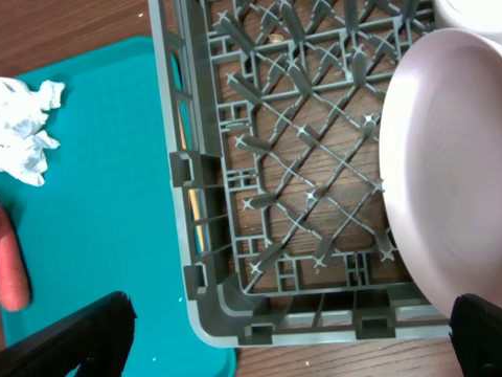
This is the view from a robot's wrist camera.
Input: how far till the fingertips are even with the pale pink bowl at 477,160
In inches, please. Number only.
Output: 5.2
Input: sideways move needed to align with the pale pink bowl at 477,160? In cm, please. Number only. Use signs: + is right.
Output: +11.7
